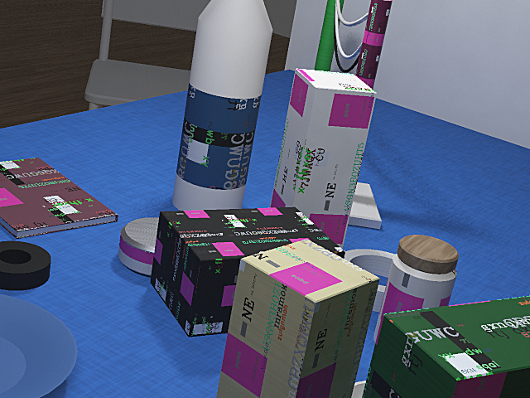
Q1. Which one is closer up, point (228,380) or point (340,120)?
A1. point (228,380)

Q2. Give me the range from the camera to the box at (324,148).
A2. 101.1 centimetres

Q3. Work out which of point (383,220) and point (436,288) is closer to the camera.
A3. point (436,288)

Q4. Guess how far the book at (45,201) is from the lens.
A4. 108.4 centimetres

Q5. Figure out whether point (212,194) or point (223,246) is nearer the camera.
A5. point (223,246)

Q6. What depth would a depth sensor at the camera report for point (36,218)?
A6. 103.8 centimetres

